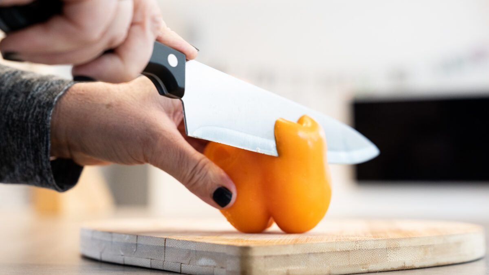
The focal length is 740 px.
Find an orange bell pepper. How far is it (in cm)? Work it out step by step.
Location: (278, 180)
Opposite edges: (223, 214), (325, 150)
Size in the image = √((325 - 223)² + (214 - 150)²) = 120 px
Real size ≈ 8.4 cm
Depth = focal length · real size / size in the image = 740 · 8.4 / 120 = 51.8 cm
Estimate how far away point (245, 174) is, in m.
0.514
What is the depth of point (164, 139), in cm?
50.8
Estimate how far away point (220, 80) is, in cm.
50.0
